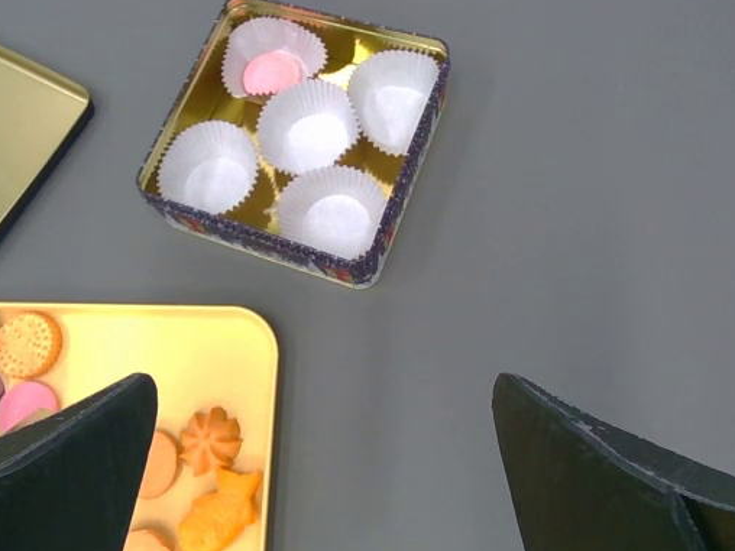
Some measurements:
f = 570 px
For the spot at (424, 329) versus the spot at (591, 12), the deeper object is the spot at (591, 12).
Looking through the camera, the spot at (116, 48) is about 47.6 centimeters away.
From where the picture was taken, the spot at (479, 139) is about 42.4 centimeters away.
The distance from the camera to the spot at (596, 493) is 9.2 centimeters.
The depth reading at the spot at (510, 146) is 42.1 centimeters.
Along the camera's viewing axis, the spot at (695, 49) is 43.5 centimeters out.
